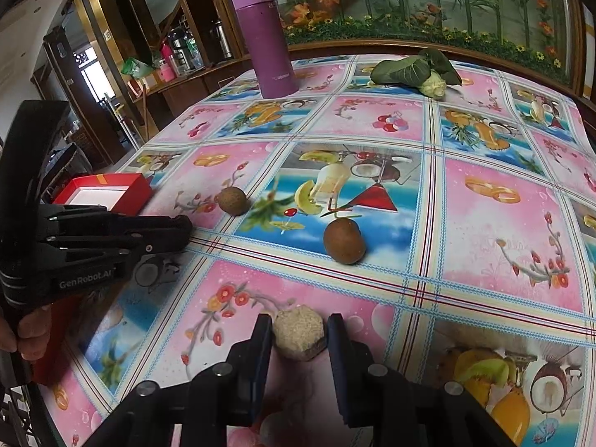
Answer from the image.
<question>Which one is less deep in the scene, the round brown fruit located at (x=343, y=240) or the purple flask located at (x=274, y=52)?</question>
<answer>round brown fruit</answer>
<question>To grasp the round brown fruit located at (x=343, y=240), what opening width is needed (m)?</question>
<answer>0.021</answer>
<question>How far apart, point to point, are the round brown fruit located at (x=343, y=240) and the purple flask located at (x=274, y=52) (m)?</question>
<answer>0.354</answer>
